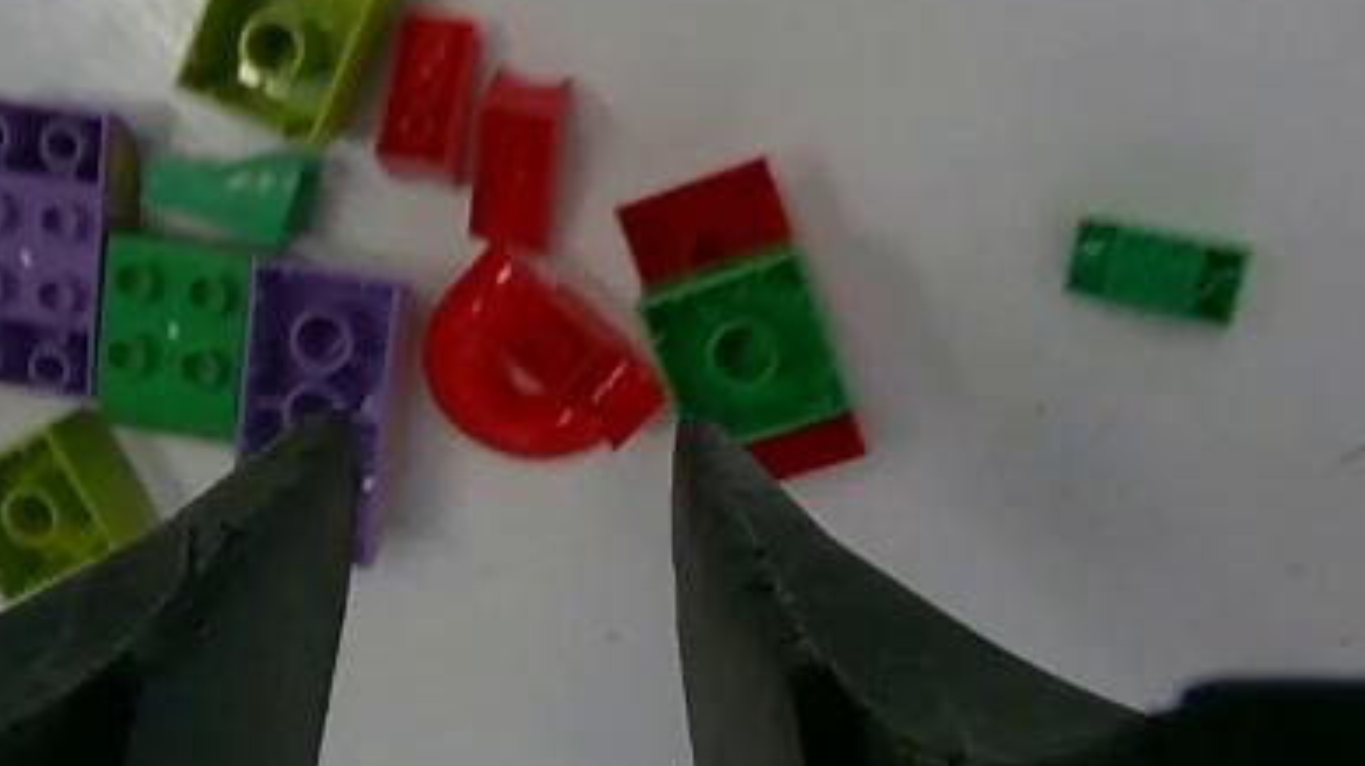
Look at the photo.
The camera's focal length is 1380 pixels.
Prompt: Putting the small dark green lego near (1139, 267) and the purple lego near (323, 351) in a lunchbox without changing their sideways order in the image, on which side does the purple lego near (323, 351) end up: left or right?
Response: left

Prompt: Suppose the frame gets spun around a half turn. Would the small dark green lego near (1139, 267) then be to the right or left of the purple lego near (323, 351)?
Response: left

